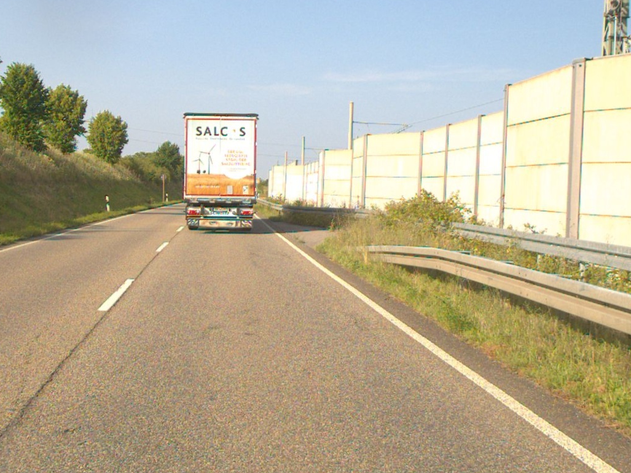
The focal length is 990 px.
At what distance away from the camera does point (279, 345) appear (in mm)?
9943

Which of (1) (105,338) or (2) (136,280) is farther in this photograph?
(2) (136,280)

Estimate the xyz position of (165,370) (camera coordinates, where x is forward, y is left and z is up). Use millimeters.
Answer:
(8369, 1268, -1078)

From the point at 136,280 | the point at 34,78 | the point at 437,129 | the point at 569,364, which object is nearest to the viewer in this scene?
the point at 569,364

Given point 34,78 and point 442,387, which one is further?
point 34,78

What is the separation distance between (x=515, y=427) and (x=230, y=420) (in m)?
1.88

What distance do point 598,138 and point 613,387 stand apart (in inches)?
530

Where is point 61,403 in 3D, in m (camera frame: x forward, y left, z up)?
(7.04, 1.81, -1.14)

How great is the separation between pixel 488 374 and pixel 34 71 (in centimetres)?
6271

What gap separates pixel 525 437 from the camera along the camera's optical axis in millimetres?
6382

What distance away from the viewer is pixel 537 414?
7.16 m

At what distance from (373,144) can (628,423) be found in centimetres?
4326

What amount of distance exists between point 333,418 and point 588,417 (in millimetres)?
1754

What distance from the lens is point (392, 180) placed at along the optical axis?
48.2 m

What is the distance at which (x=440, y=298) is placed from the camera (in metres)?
13.5

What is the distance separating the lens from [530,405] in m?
7.43

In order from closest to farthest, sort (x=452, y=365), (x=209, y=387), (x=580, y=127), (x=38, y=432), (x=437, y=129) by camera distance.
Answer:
(x=38, y=432)
(x=209, y=387)
(x=452, y=365)
(x=580, y=127)
(x=437, y=129)

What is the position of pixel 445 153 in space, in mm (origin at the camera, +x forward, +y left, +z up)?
(41256, -5330, 3283)

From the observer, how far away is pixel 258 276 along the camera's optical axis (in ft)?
58.7

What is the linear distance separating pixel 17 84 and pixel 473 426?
6398cm

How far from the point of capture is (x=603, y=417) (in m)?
7.13

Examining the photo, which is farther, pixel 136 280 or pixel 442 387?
pixel 136 280

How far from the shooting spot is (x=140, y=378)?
8117 millimetres
